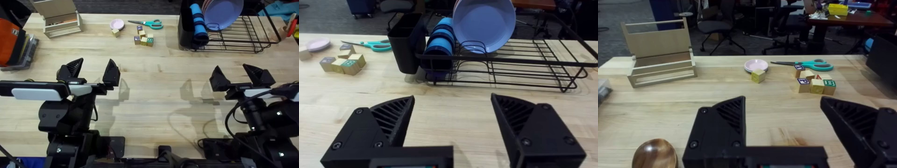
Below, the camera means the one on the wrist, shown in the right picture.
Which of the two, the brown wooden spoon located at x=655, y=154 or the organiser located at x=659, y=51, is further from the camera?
The organiser is more distant.

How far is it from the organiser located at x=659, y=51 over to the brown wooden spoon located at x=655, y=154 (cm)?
~38.0 centimetres

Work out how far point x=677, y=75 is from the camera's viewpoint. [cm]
Estimated at 54.0 centimetres.

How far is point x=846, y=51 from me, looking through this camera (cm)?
About 268.1 centimetres from the camera.

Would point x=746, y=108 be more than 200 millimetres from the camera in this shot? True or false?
true

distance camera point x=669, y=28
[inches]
137.1 inches or so.

